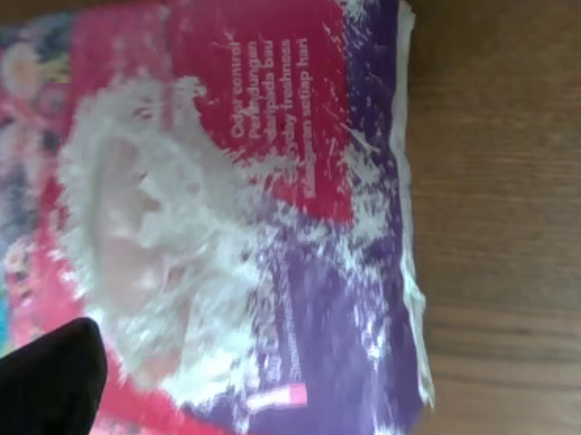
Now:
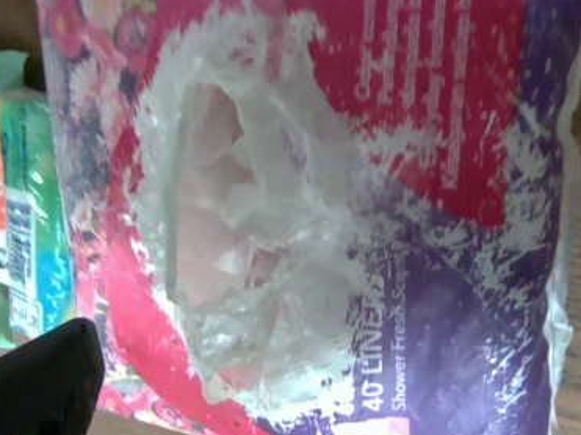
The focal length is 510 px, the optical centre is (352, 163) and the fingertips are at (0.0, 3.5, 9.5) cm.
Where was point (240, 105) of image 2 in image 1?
[144, 151]
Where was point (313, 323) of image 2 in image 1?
[220, 316]
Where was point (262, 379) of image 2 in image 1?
[182, 367]
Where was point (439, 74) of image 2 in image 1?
[291, 114]
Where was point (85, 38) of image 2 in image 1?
[8, 107]
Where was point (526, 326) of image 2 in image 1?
[382, 294]
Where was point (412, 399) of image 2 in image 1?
[305, 367]
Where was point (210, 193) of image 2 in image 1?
[126, 223]
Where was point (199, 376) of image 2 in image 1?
[130, 375]
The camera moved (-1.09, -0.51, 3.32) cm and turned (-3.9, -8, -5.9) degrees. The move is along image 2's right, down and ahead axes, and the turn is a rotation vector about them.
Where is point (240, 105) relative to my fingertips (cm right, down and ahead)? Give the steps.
In image 1: (144, 151)
Lens distortion: small, but the shift is too small to rely on once the turn is undone
Estimated depth: about 9.9 cm
Right of the camera = (x - centre x) * depth / focal length = (240 - 352) * 9.9 / 510 = -2.2 cm
Down from the camera = (y - centre y) * depth / focal length = (105 - 163) * 9.9 / 510 = -1.1 cm
Offset = (right, down, depth) - fingertips = (-2.2, -1.1, 9.9) - (0.0, 3.5, 9.5) = (-2.2, -4.6, 0.4) cm
Is that point where the fingertips would close? no
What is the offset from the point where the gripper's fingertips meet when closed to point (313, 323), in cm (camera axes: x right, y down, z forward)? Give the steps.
In image 1: (220, 316)
Lens distortion: small
Without the rotation = (220, 316) rotated by (3.9, 8, 5.9) degrees = (283, 265)
Shift in y = 265 - 323 = -58 px
Pixels from centre = 265 - 163 = 102 px
Depth = (focal length * move down - pixels from centre * move ahead) / shift = (510 * (-0.51) - 102 * 3.32) / (-58) = (-260.1 - 338.64) / (-58) = -598.74 / (-58) = 10.3 cm
Right of the camera = (x - centre x) * depth / focal length = (313 - 352) * 10.3 / 510 = -0.8 cm
Down from the camera = (y - centre y) * depth / focal length = (323 - 163) * 10.3 / 510 = 3.2 cm
Offset = (right, down, depth) - fingertips = (-0.8, 3.2, 10.3) - (0.0, 3.5, 9.5) = (-0.8, -0.3, 0.8) cm
Is that point where the fingertips would close? maybe
